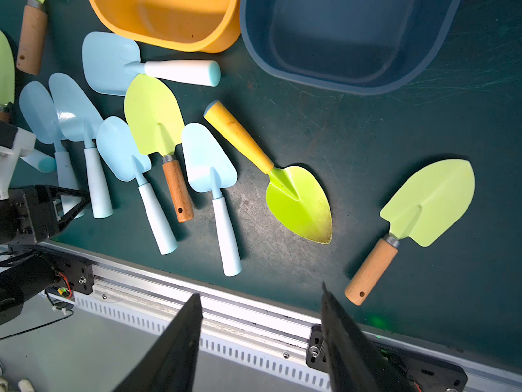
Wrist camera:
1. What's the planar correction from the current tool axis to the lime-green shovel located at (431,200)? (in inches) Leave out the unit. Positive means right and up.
7.6, -1.5
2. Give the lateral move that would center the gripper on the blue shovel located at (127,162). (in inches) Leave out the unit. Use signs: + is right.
-7.8
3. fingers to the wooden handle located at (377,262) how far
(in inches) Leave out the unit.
8.8
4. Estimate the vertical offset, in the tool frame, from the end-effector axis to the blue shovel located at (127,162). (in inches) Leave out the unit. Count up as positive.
-1.2
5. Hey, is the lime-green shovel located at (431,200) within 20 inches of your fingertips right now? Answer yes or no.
yes
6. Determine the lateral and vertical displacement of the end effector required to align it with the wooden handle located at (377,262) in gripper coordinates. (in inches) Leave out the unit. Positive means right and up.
5.5, -4.2
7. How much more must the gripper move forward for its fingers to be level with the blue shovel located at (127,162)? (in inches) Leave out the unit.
9.6
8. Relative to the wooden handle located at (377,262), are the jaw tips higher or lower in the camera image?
lower
